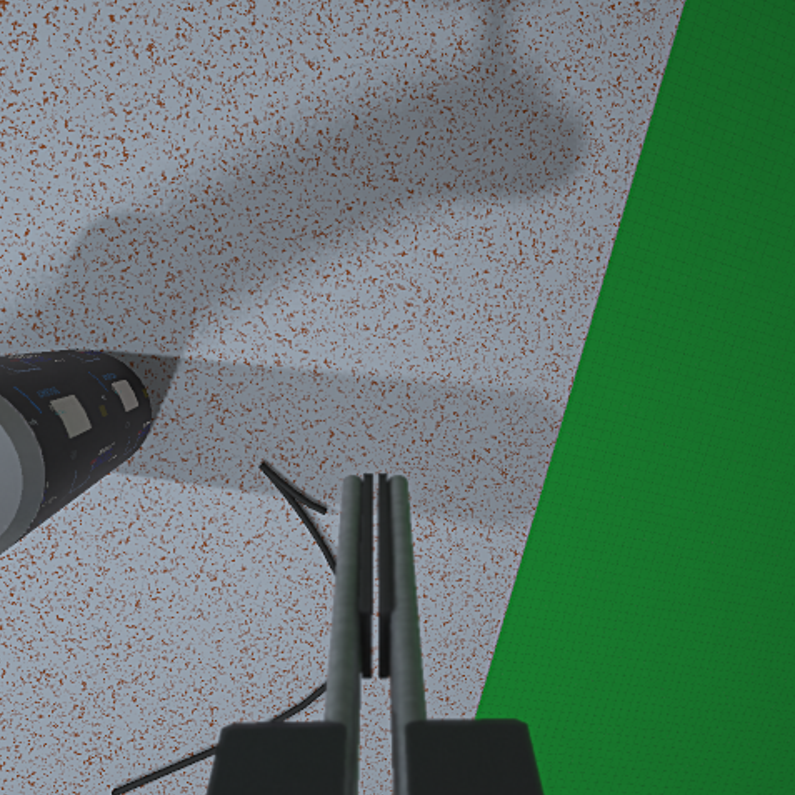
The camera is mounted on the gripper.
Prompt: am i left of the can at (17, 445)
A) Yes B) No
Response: B

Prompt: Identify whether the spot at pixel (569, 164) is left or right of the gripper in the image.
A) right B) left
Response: A

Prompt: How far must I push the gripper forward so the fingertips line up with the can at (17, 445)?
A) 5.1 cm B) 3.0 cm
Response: A

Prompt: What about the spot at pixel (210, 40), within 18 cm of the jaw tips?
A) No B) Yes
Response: A

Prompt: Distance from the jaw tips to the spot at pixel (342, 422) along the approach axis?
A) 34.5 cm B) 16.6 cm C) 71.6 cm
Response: B

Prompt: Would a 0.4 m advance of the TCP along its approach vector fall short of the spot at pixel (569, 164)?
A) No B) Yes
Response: A

